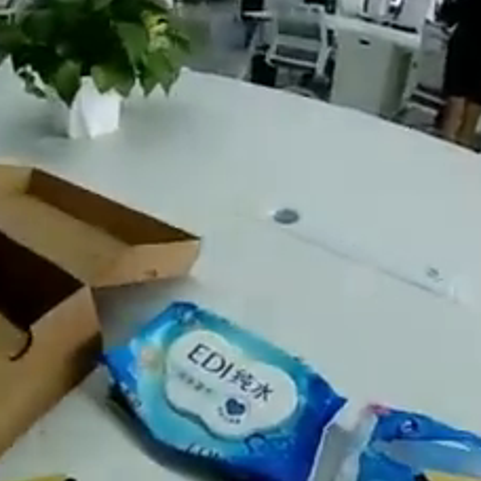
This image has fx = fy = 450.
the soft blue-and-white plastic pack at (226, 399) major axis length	17.0 centimeters
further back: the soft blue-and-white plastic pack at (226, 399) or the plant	the plant
